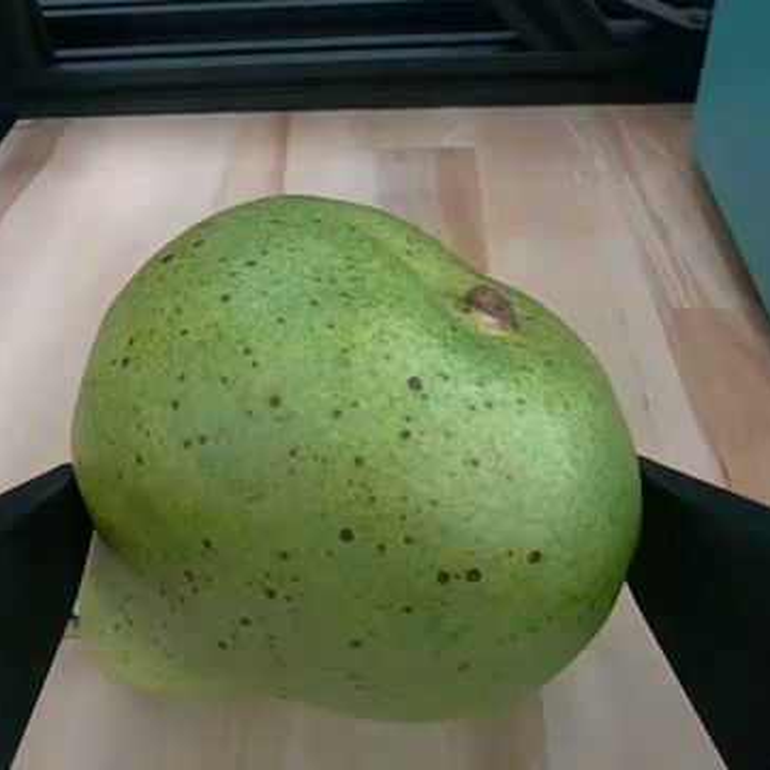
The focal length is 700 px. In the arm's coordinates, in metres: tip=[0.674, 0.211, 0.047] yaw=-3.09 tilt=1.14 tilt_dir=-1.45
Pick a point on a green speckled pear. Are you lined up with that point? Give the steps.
Green speckled pear: at (356, 448)
Where the gripper would land, going straight down: (365, 497)
Error right in the image ≈ 0.000 m
Error up in the image ≈ -0.014 m (as if seen from straight overhead; perspective puts the point's pixel above the landing spot)
Image right, in the arm's axes = (cos(yaw), sin(yaw)) = (cos(-3.09), sin(-3.09)) = (-0.999, -0.052)
Image up, in the arm's axes = (-sin(yaw), cos(yaw)) = (0.052, -0.999)
Move = error right · image right + error up · image up = 0.000 · (-0.999, -0.052) + (-0.014) · (0.052, -0.999) = (-0.001, 0.014) m
Target = tip + move = (0.674, 0.211) + (-0.001, 0.014) = (0.673, 0.225) m
Distance to move = √((-0.001)² + 0.014²) = 0.014 m
Lined up (within 0.02 m)? 0.014 < 0.02, so yes
